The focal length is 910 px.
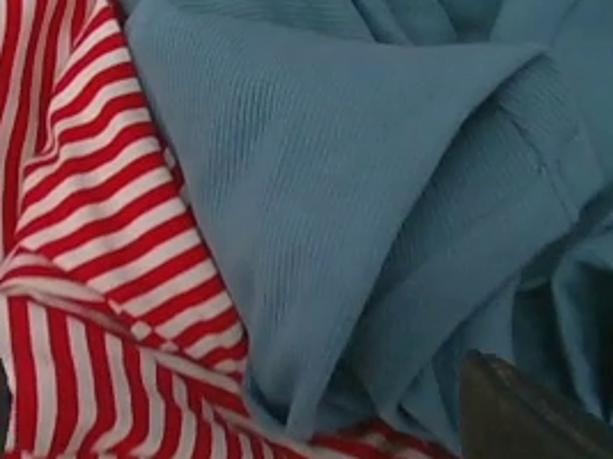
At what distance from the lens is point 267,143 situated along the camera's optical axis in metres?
0.210

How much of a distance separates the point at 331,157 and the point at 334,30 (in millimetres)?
49

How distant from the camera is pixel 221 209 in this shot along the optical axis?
21.8cm

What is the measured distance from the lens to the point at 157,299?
230 millimetres

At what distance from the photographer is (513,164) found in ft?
0.705

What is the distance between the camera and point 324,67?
20.9 centimetres

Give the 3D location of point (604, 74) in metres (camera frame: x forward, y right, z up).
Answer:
(0.241, 0.077, 0.040)

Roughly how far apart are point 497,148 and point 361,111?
0.111 ft

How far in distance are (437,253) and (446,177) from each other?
0.018m

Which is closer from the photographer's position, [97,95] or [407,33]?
[97,95]

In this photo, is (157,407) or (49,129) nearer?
(157,407)

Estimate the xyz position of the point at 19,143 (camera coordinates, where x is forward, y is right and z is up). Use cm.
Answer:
(24.7, -8.0, 2.4)

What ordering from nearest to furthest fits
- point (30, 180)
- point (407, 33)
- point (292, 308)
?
point (292, 308) < point (30, 180) < point (407, 33)

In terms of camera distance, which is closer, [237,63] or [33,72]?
[237,63]

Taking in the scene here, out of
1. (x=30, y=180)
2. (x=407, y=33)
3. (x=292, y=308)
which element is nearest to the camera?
(x=292, y=308)

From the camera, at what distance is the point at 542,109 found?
0.215 meters

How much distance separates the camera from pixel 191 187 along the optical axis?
0.227 metres

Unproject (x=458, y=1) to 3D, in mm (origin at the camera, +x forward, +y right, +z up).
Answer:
(277, 45, 68)

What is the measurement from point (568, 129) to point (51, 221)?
0.131 metres

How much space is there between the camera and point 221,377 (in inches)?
9.45

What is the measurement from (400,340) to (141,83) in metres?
0.097

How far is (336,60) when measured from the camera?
0.209 metres
